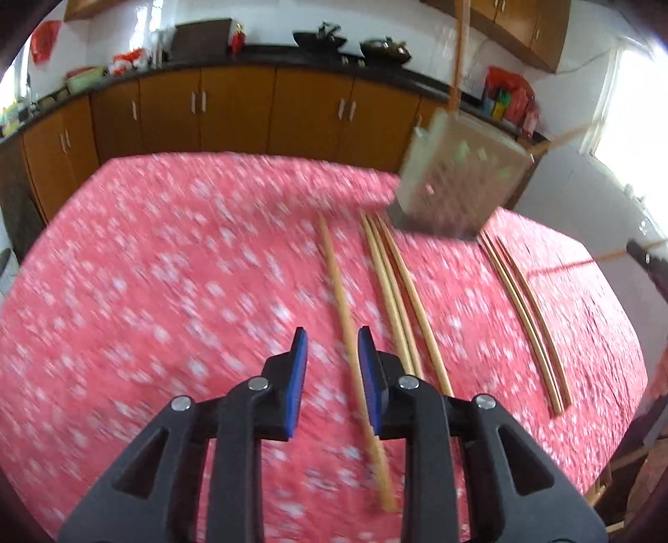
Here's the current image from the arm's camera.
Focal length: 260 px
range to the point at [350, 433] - 13.2 centimetres
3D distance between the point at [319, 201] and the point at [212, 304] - 17.1 centimetres
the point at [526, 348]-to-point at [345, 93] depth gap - 84.8 centimetres
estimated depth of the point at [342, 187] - 32.1 centimetres
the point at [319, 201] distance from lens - 28.7 centimetres
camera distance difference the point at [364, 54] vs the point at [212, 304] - 90.8 centimetres
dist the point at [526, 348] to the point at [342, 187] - 29.3 centimetres
